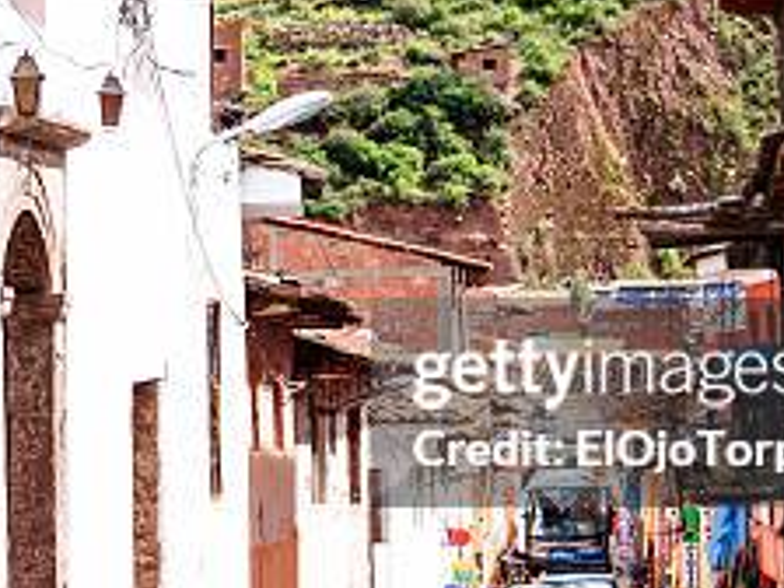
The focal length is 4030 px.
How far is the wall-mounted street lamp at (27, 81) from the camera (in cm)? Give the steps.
Edge pixels: (25, 50), (25, 119)
Actual size: about 23.7 cm
Size in the image = 119 - 50 = 69 px
Distance = focal length * actual size / size in the image = 4030 * 23.7 / 69 = 1384.2 cm
